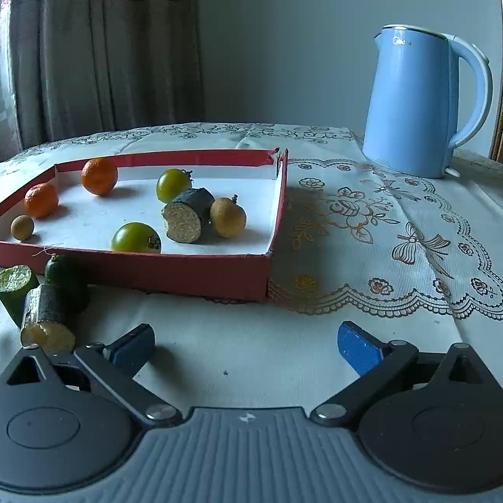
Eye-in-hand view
Measure the width of the small tan round fruit at pixel (228, 219) from the image.
(1) 2.6 cm (2) 4.7 cm
(1) 2.6 cm
Measure the small tan round fruit at pixel (228, 219) to the blue kettle at pixel (413, 135), straight line.
(1) 31.4 cm (2) 17.8 cm
(1) 31.4 cm
closer one? the small tan round fruit at pixel (228, 219) / the blue kettle
(1) the blue kettle (2) the small tan round fruit
(2) the small tan round fruit
